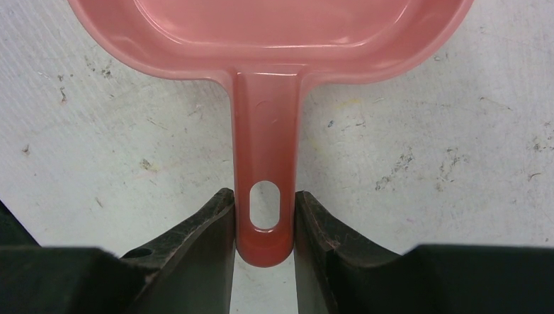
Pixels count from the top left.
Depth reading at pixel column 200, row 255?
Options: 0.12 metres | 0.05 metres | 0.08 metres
0.08 metres
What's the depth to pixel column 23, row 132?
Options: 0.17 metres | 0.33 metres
0.17 metres
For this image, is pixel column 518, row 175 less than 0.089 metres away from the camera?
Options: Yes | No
No
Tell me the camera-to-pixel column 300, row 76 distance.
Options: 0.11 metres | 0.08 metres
0.11 metres
